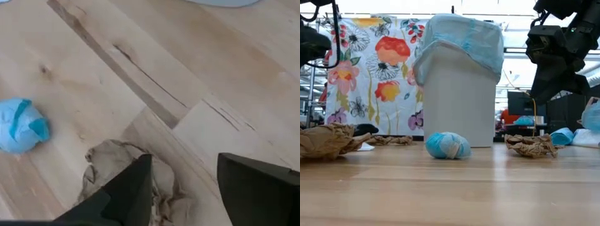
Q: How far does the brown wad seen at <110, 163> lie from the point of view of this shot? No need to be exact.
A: Somewhere near 20 cm.
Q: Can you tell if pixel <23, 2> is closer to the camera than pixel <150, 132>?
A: No
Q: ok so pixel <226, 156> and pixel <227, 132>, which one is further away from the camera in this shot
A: Farther: pixel <227, 132>
